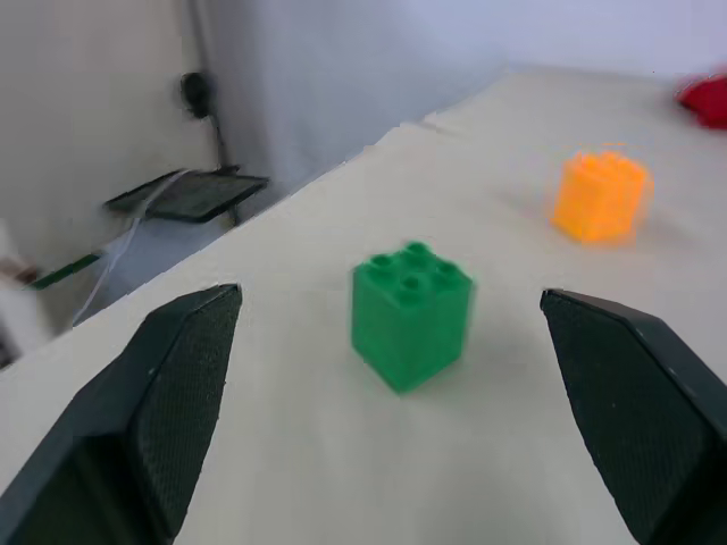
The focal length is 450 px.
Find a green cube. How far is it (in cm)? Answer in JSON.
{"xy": [411, 312], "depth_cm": 14.7}
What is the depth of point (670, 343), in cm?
7.0
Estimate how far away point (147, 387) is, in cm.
6.1
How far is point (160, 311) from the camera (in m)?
0.077
